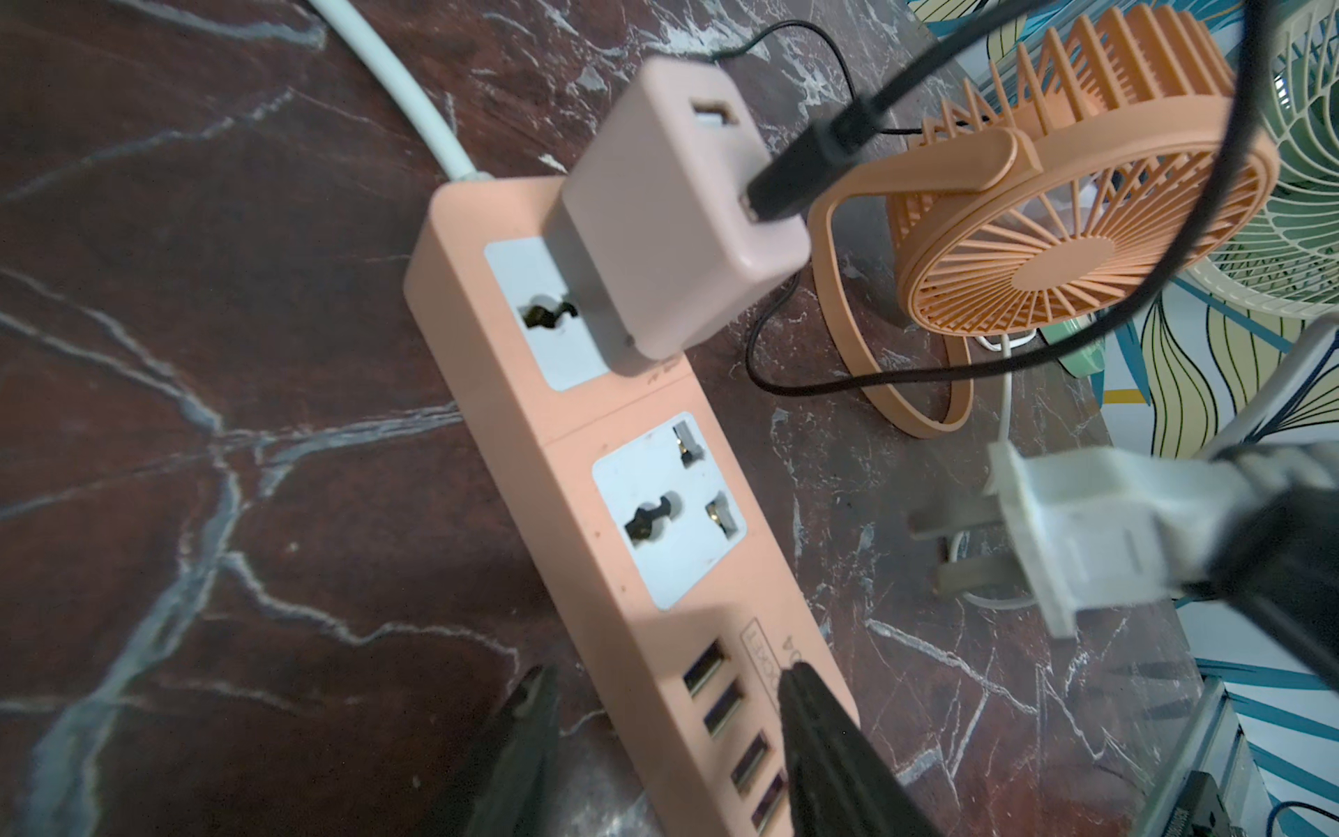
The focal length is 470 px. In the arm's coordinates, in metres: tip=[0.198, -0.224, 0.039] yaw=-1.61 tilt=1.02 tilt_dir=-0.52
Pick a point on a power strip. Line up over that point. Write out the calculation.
Power strip: pixel (681, 605)
Going straight down, the gripper lands at: (664, 681)
Gap right in the picture ≈ 0.004 m
Gap up in the picture ≈ 0.013 m
Picture right, in the arm's axes = (cos(yaw), sin(yaw)) = (cos(-1.61), sin(-1.61)) = (-0.039, -0.999)
Picture up, in the arm's axes = (-sin(yaw), cos(yaw)) = (0.999, -0.039)
Move = gap right × picture right + gap up × picture up = 0.004 × (-0.039, -0.999) + 0.013 × (0.999, -0.039) = (0.013, -0.005) m
New position = tip + move = (0.198, -0.224) + (0.013, -0.005) = (0.211, -0.229) m
Distance to move = √(0.013² + (-0.005)²) = 0.014 m
Lined up before moving (within 0.02 m)? 0.014 < 0.02, so yes
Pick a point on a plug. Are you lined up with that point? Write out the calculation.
Plug: pixel (667, 259)
Going straight down, the gripper lands at: (664, 681)
Gap right in the picture ≈ -0.023 m
Gap up in the picture ≈ 0.068 m
Picture right, in the arm's axes = (cos(yaw), sin(yaw)) = (cos(-1.61), sin(-1.61)) = (-0.039, -0.999)
Picture up, in the arm's axes = (-sin(yaw), cos(yaw)) = (0.999, -0.039)
Move = gap right × picture right + gap up × picture up = -0.023 × (-0.039, -0.999) + 0.068 × (0.999, -0.039) = (0.069, 0.020) m
New position = tip + move = (0.198, -0.224) + (0.069, 0.020) = (0.267, -0.204) m
Distance to move = √(0.069² + 0.020²) = 0.072 m
Lined up (within 0.02 m)? 0.072 ≥ 0.02, so no
